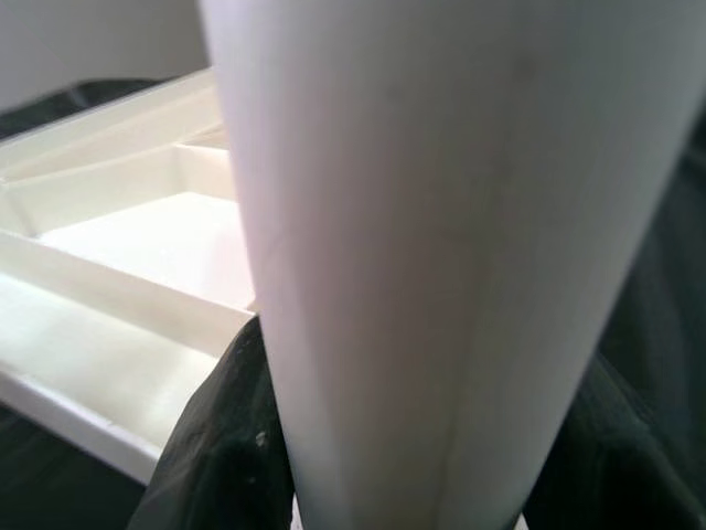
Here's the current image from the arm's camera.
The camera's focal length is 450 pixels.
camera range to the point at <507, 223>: 4.7 centimetres
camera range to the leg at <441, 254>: 4.9 centimetres
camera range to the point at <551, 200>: 4.7 centimetres
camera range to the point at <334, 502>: 6.2 centimetres
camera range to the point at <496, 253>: 4.9 centimetres
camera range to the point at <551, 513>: 6.1 centimetres
